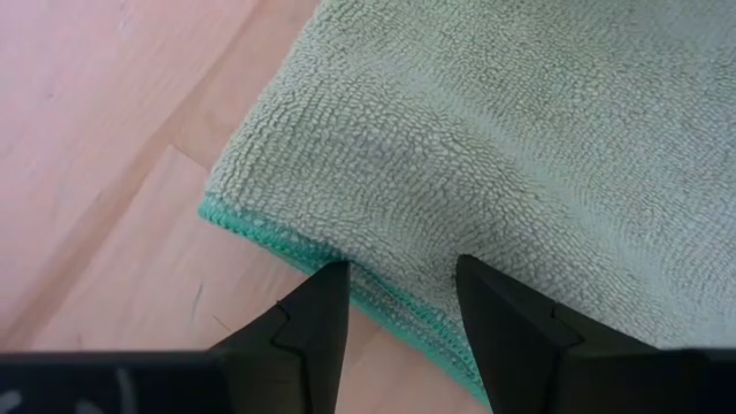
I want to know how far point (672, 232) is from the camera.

11.6 cm.

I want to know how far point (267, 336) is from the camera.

6.2 cm.

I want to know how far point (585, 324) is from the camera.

6.5 cm.

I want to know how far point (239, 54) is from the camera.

12.7 cm.

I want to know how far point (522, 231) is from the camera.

10.8 cm.

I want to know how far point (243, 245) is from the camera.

12.7 cm.

